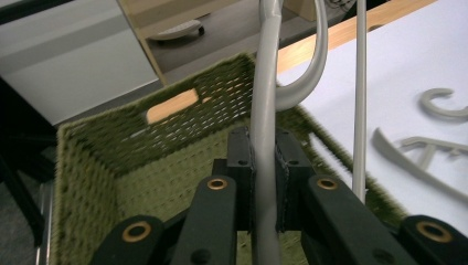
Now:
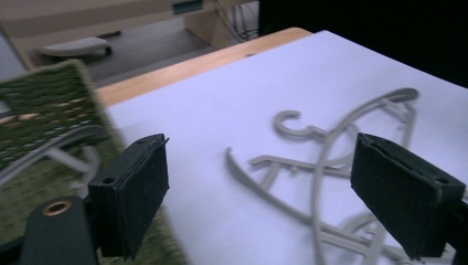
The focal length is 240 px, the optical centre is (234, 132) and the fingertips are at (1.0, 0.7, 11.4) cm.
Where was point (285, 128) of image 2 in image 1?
[435, 108]
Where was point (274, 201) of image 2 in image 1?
[435, 183]
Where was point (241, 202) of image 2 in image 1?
[396, 181]
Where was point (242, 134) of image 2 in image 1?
[385, 114]
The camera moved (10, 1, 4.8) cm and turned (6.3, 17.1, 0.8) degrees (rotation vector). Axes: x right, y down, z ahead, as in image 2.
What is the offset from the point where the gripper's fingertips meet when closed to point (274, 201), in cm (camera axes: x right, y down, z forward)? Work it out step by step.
In image 1: (435, 183)
Lens distortion: small
With the camera's turn undone = (435, 183) rotated by (-6.3, -17.1, -0.8) degrees = (339, 198)
Disparity in x = 339 - 274 = 65 px
Pixels from centre = 339 - 234 = 105 px
Depth = (focal length * move right - pixels from centre * move ahead) / disparity = (240 * 10 - 105 * 4.8) / 65 = (2400 - 504) / 65 = 1896 / 65 = 29.2 cm
Right of the camera = (x - centre x) * depth / focal length = (274 - 234) * 29.2 / 240 = 4.9 cm
Down from the camera = (y - centre y) * depth / focal length = (201 - 132) * 29.2 / 240 = 8.4 cm
From the fingertips = (right, down, depth) - fingertips = (4.9, 8.4, 29.2) - (1.0, 0.7, 11.4) = (3.9, 7.7, 17.8) cm
Between the fingers? no
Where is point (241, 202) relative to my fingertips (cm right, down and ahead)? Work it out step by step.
In image 1: (396, 181)
Lens distortion: small
With the camera's turn undone = (396, 181) rotated by (-6.3, -17.1, -0.8) degrees = (310, 199)
Disparity in x = 310 - 241 = 69 px
Pixels from centre = 310 - 234 = 76 px
Depth = (focal length * move right - pixels from centre * move ahead) / disparity = (240 * 10 - 76 * 4.8) / 69 = (2400 - 364.8) / 69 = 2035.2 / 69 = 29.5 cm
Right of the camera = (x - centre x) * depth / focal length = (241 - 234) * 29.5 / 240 = 0.9 cm
Down from the camera = (y - centre y) * depth / focal length = (202 - 132) * 29.5 / 240 = 8.6 cm
From the fingertips = (right, down, depth) - fingertips = (0.9, 8.6, 29.5) - (1.0, 0.7, 11.4) = (-0.1, 7.9, 18.1) cm
Between the fingers? no
